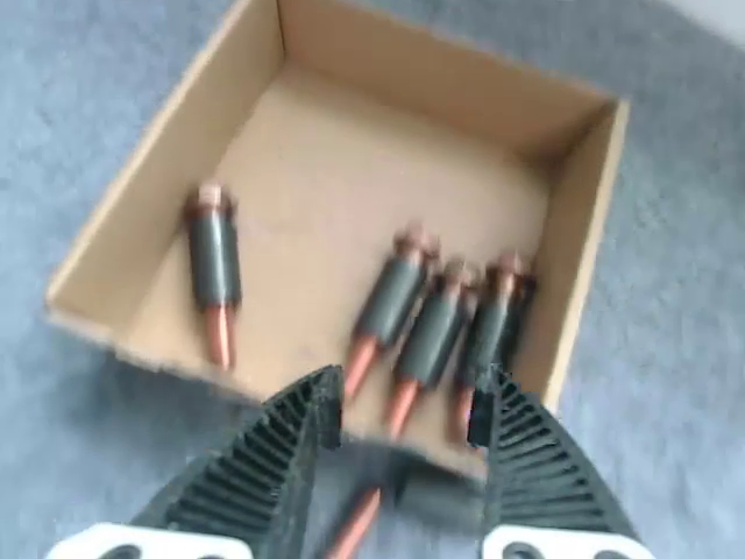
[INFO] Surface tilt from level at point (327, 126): 1°
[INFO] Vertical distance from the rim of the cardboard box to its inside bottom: 0.050 m
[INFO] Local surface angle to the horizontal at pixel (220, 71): 90°
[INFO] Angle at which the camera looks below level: 70°
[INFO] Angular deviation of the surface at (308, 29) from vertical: 1°
